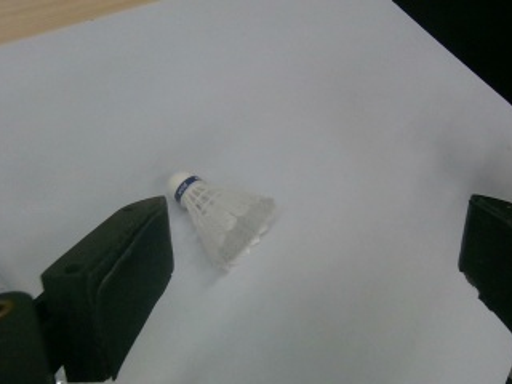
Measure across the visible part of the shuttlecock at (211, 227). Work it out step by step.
Actual size ≈ 4.9 cm
Endpoints: (205, 251), (224, 186)
Apparent size = sqrt((224 - 205)^2 + (251 - 186)^2) = 68 px
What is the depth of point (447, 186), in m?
0.384
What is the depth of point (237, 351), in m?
0.243
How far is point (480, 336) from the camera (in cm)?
31.3
